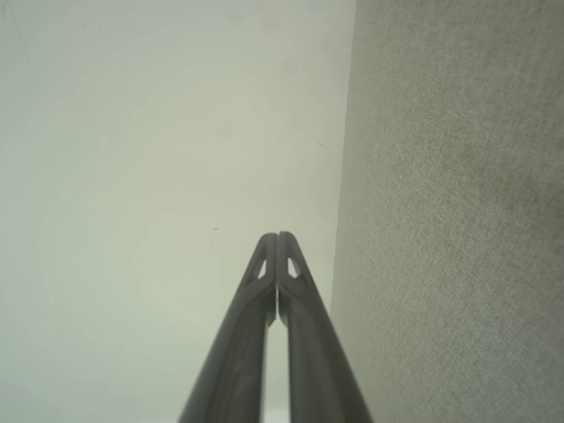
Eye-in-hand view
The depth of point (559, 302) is 11.9 cm.
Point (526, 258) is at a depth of 13.5 cm.
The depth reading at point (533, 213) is 13.1 cm.
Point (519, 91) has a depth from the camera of 13.6 cm.
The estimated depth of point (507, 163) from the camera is 14.4 cm.
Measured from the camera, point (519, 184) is 13.9 cm away.
